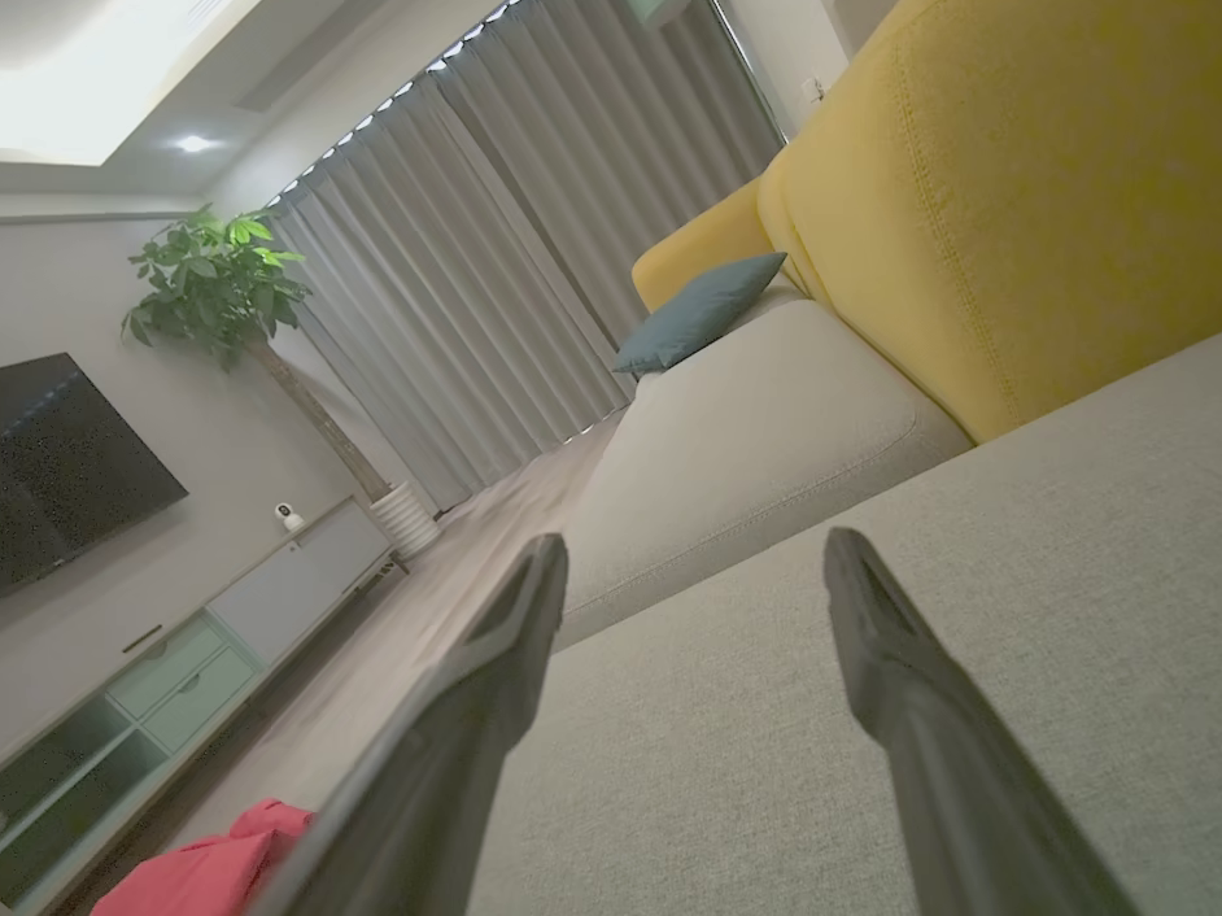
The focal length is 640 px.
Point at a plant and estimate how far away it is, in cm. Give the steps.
Position in the image: (221, 280)
Edges: (136, 338), (278, 247)
Apparent size = sqrt((278 - 136)^2 + (338 - 247)^2) = 169 px
Actual size: about 77.9 cm
Distance from the camera = focal length * actual size / apparent size = 640 * 77.9 / 169 = 295.0 cm
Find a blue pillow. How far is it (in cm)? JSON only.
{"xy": [698, 313], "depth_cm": 173.4}
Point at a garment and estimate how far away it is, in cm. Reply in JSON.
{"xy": [208, 871], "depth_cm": 40.0}
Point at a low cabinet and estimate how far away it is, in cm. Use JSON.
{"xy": [153, 681], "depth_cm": 199.0}
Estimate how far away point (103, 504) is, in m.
2.339
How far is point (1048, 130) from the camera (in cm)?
46.2
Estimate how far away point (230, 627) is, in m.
2.284
